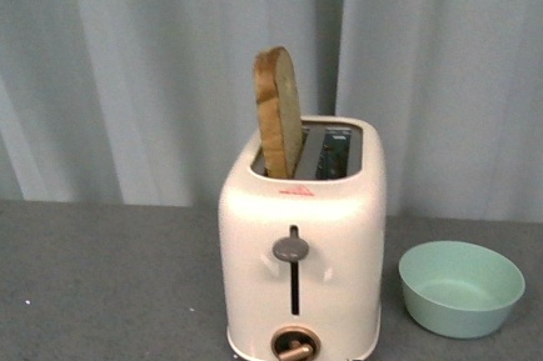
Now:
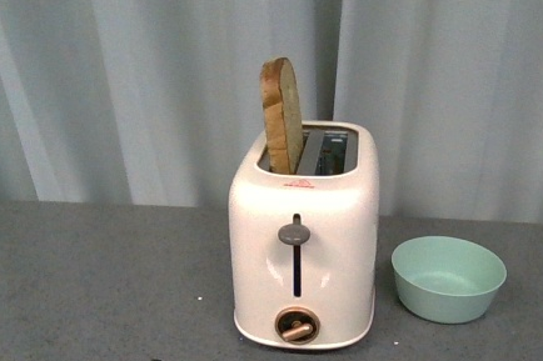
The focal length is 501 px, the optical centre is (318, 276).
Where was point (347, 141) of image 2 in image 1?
[350, 139]
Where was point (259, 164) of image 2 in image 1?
[253, 167]
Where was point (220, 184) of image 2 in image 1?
[216, 182]
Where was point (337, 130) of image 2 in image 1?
[339, 126]
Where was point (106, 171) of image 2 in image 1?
[95, 169]
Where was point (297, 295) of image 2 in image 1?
[295, 313]
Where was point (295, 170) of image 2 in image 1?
[294, 172]
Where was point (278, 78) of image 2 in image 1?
[273, 70]
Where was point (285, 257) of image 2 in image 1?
[282, 273]
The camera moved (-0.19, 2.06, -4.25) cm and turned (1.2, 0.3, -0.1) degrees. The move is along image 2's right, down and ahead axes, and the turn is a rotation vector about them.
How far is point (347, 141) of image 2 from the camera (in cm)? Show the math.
In image 1: (350, 139)
Lens distortion: small
Without the rotation = (350, 139) rotated by (-1.2, -0.3, 0.1) degrees = (347, 150)
Shift in y = 150 - 141 = 9 px, too small to triangulate
Depth ≈ 51.2 cm
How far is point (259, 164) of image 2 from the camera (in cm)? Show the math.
In image 1: (253, 167)
Lens distortion: small
Without the rotation = (253, 167) rotated by (-1.2, -0.3, 0.1) degrees = (251, 178)
Shift in y = 178 - 164 = 14 px
Pixels from centre = 178 - 276 = -98 px
Depth = (focal length * move down - pixels from centre * move ahead) / shift = (501 * 2.06 - (-98) * (-4.25)) / 14 = (1032.06 - 416.5) / 14 = 615.56 / 14 = 44.0 cm
